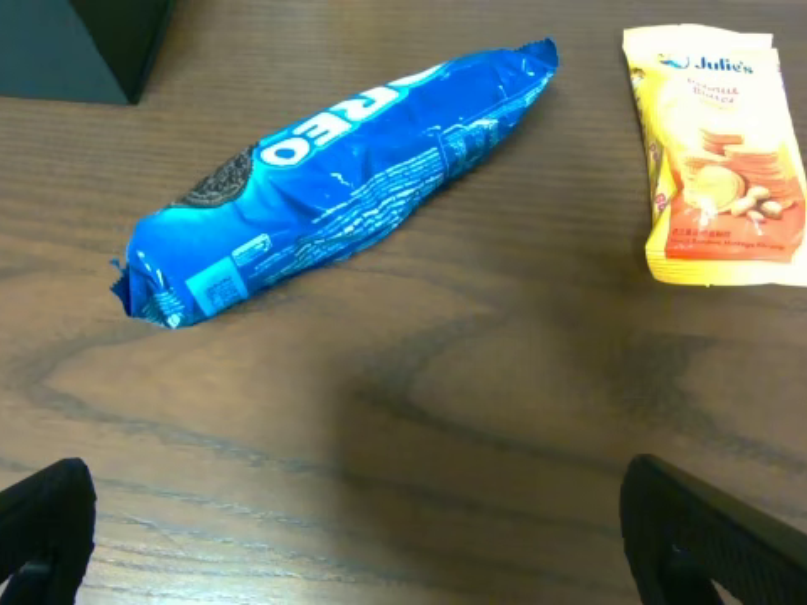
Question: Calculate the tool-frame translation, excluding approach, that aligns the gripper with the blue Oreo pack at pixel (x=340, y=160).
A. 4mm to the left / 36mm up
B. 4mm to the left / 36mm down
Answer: A

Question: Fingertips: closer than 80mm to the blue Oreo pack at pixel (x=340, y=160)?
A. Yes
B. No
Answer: B

